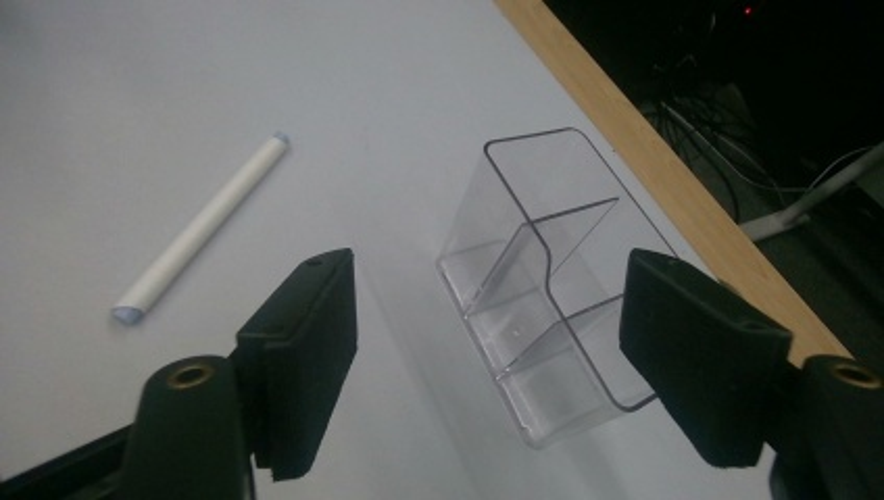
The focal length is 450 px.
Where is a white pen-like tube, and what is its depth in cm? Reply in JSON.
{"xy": [138, 296], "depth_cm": 21.8}
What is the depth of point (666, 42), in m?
1.54
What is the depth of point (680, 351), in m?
0.08
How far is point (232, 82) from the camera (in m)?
0.33
